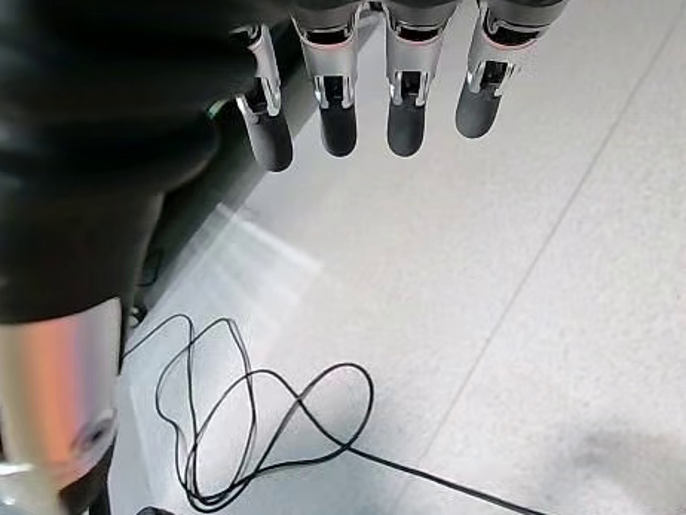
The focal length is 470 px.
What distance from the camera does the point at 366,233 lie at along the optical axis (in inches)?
37.17

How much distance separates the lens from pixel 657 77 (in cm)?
65.9

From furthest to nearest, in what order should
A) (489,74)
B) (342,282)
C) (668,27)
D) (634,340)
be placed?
(342,282), (668,27), (634,340), (489,74)

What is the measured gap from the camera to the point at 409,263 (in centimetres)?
81.2

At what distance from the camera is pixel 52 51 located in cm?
4.2

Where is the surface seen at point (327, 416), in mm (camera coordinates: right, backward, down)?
(-25, -783, 265)

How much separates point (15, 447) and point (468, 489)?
606 millimetres

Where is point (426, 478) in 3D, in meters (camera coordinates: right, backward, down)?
(0.109, -0.598, 0.286)

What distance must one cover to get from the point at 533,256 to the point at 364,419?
0.354 meters

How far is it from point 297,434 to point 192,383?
44.5 centimetres

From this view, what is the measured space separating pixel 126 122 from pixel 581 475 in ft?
1.926

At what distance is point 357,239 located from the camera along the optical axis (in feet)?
3.141

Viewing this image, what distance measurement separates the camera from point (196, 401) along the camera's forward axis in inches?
43.30

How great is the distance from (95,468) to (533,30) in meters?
0.128

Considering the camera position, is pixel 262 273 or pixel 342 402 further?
pixel 262 273

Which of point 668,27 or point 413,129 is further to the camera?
point 668,27

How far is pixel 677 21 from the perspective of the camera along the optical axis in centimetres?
68.4

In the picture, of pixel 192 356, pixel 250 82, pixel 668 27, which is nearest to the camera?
pixel 250 82

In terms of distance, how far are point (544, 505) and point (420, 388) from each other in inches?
8.64

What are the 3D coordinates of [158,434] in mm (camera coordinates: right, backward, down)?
(-443, -1159, 426)

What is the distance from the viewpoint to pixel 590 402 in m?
0.522

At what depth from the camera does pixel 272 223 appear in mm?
1263

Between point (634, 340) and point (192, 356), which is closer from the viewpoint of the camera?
point (634, 340)
